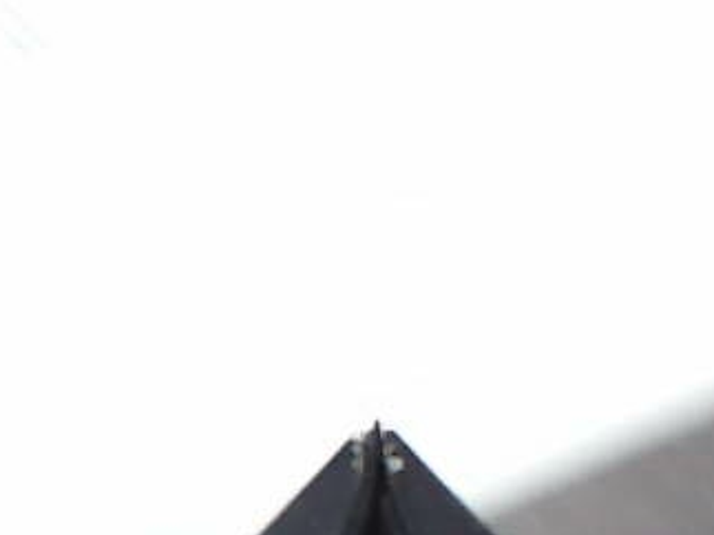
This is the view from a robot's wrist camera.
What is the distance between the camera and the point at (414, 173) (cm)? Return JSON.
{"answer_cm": 82.3}

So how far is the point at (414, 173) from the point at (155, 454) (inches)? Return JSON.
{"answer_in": 12.2}

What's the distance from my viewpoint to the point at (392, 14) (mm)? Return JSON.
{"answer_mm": 809}

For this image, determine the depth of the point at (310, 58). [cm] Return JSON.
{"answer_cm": 80.4}

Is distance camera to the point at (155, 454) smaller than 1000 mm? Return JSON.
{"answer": true}

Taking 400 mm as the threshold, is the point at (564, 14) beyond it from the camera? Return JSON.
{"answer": true}

